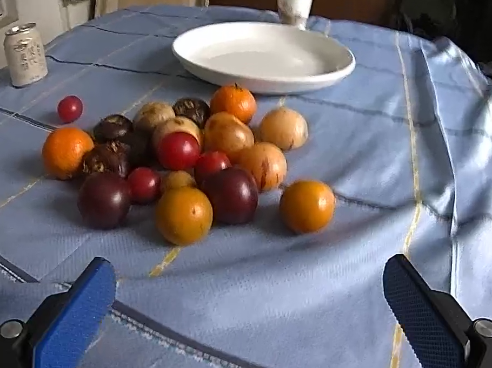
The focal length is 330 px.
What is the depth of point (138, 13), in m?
0.742
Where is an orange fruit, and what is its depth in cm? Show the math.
Location: (307, 206)
Edges: (279, 207), (334, 207)
Span in the image = 334 − 279 = 55 px
True span ≈ 3.8 cm
Distance = focal length × true span / span in the image = 330 × 3.8 / 55 = 22.8 cm
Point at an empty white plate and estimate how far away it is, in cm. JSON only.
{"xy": [262, 56], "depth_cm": 50.0}
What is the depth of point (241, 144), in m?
0.275
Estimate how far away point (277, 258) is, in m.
0.202
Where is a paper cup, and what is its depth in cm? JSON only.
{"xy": [293, 8], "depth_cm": 60.4}
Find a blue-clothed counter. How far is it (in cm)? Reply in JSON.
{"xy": [358, 309], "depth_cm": 17.9}
